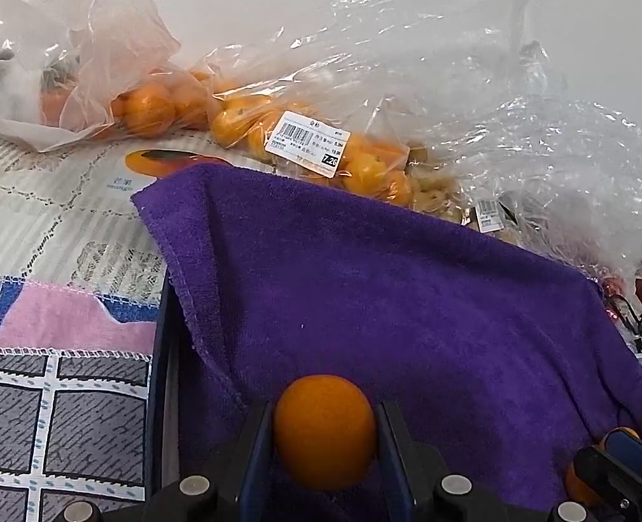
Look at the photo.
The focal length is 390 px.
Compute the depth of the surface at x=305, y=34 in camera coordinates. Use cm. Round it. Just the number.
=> 27
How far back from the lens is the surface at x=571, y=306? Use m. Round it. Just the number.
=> 0.28
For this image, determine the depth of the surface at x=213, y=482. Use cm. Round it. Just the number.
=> 7
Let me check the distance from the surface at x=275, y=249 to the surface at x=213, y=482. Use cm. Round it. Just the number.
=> 14
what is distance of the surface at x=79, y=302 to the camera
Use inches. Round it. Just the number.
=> 6
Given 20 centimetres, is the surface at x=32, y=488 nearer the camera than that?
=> Yes
